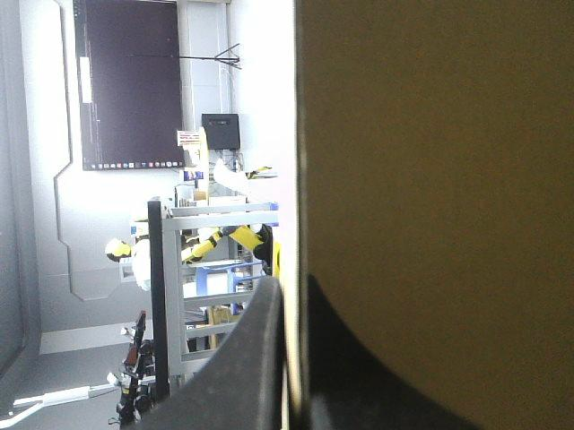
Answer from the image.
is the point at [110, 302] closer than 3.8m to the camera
Nope
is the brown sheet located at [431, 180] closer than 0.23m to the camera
Yep
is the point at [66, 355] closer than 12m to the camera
Yep
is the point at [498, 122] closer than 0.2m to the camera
Yep
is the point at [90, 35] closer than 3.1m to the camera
Nope
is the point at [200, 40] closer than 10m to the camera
Yep
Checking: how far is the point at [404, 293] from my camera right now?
~0.10m
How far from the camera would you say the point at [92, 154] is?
~4.85m
